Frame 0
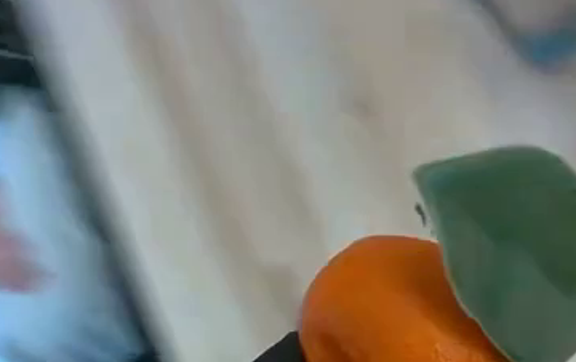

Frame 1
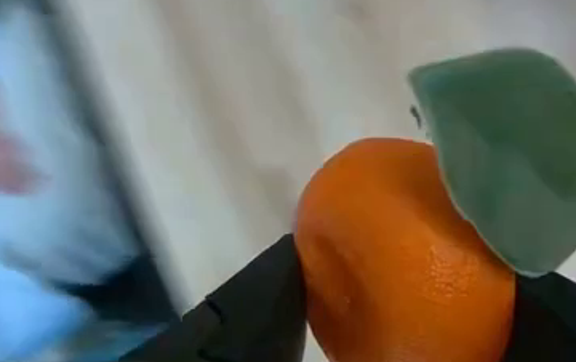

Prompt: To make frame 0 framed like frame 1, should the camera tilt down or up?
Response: Down.

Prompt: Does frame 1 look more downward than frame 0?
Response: Yes.

